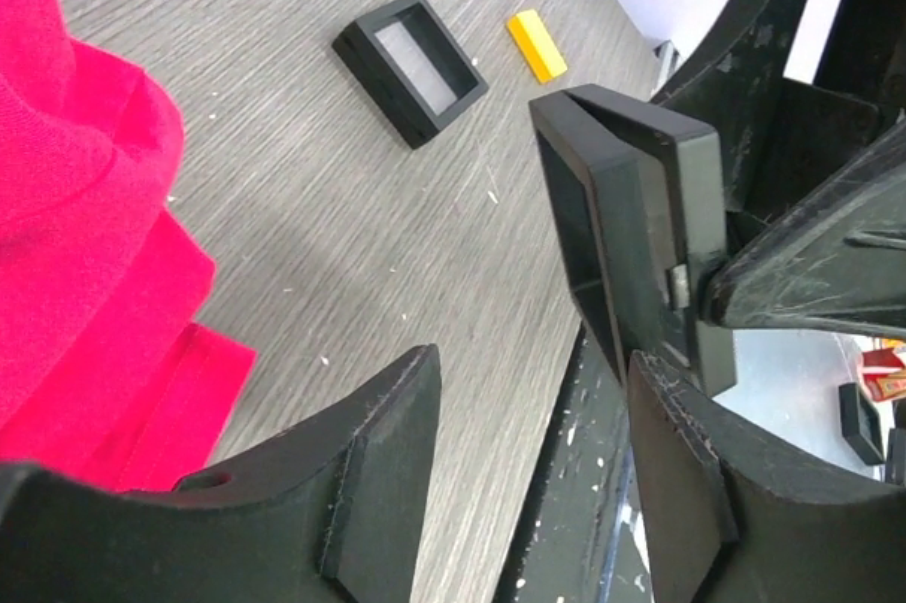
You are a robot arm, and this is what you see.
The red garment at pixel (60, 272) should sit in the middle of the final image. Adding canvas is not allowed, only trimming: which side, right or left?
right

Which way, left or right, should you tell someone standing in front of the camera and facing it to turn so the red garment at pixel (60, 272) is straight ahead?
right

